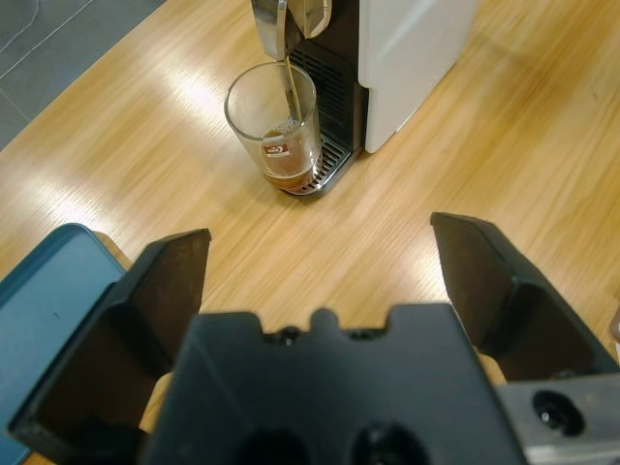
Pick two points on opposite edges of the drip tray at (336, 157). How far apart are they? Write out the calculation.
Real size ~ 6.5 cm
Edges: (305, 196), (339, 144)
Size in the image = sqrt((339 - 305)**2 + (196 - 144)**2) = 62 px
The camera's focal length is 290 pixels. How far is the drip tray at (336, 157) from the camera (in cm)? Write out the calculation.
Depth = focal length * real size / size in the image = 290 * 6.5 / 62 = 30.4 cm
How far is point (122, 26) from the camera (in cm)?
153.9
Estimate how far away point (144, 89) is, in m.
0.38
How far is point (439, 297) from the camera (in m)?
0.27
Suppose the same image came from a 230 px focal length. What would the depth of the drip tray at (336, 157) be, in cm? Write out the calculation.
Depth = focal length * real size / size in the image = 230 * 6.5 / 62 = 24.1 cm
